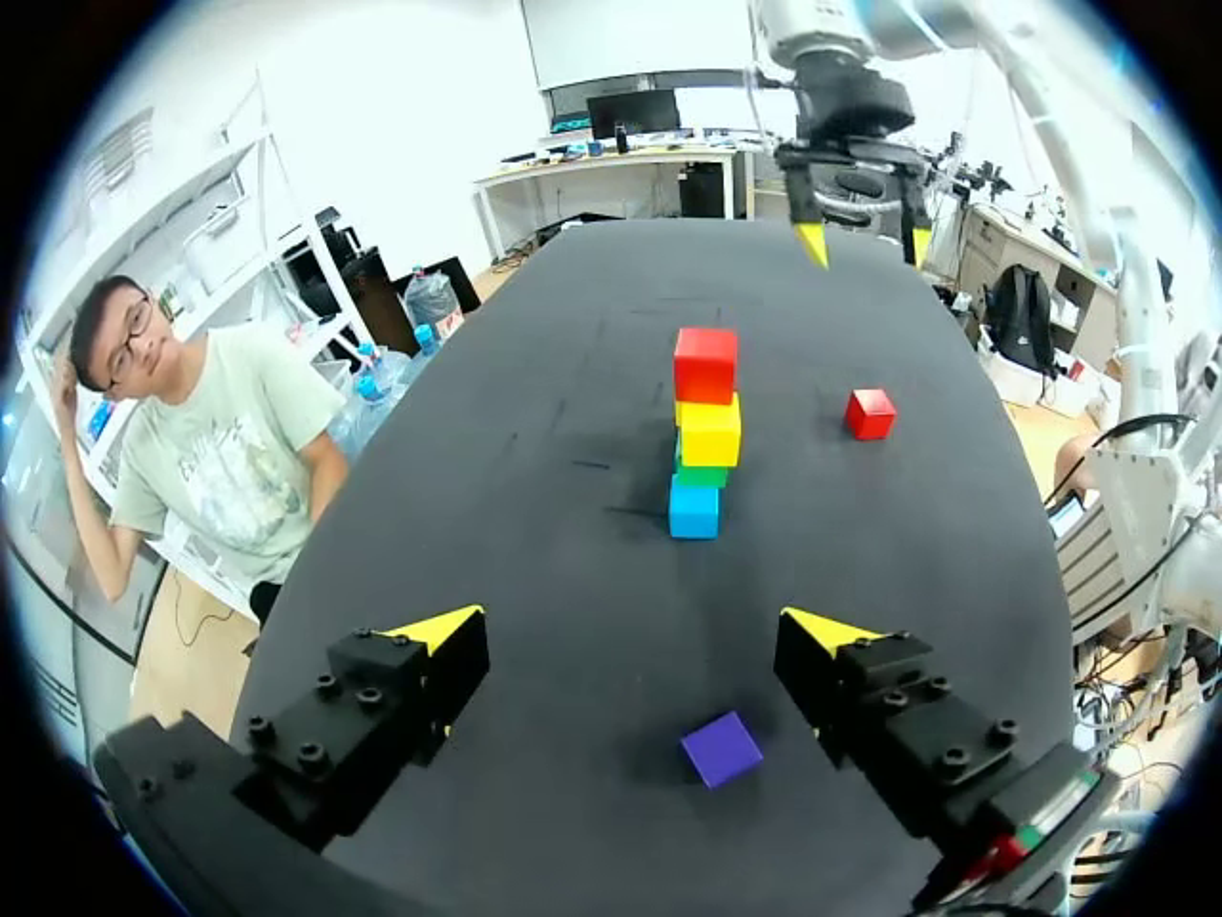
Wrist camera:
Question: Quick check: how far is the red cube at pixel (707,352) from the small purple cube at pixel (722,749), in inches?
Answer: 7.7 inches

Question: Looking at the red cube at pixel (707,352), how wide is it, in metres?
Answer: 0.031 metres

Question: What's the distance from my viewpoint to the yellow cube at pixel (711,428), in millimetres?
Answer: 202 millimetres

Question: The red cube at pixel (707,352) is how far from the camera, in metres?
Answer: 0.193 metres

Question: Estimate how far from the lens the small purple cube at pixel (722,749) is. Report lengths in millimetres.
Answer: 154 millimetres

